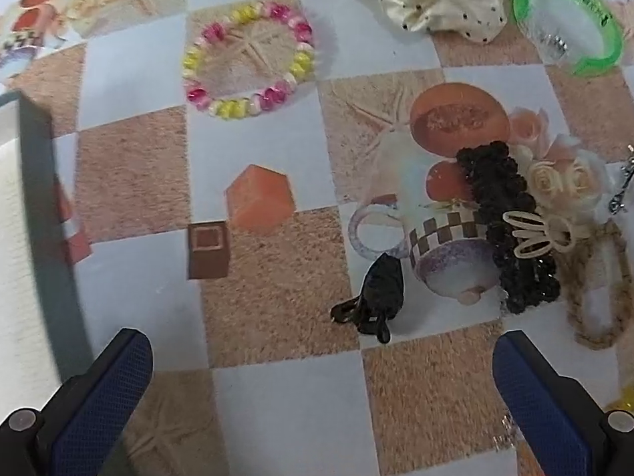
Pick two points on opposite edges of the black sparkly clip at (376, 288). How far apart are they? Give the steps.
Physical size ≈ 3.5 cm
Edges: (358, 330), (392, 256)
Size in the image = sqrt((392 - 358)^2 + (330 - 256)^2) = 81 px
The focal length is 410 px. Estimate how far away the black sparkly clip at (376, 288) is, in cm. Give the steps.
Distance = focal length * physical size / size in the image = 410 * 3.5 / 81 = 17.7 cm
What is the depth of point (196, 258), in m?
0.18
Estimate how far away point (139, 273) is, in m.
0.18
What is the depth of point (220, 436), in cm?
16.1
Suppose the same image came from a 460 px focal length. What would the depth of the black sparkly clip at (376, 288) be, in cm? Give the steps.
Distance = focal length * physical size / size in the image = 460 * 3.5 / 81 = 19.9 cm
